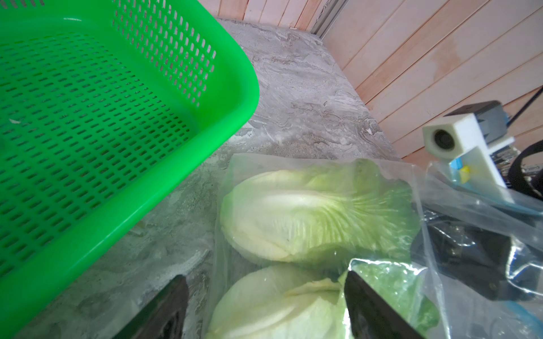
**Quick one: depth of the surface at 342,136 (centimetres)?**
about 40.4 cm

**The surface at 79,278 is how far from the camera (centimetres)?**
about 14.4 cm

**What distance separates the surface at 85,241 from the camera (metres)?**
about 0.085 m

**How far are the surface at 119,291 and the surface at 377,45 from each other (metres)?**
about 0.687 m

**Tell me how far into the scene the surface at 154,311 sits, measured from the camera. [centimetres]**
about 7.0 cm

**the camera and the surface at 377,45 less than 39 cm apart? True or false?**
false

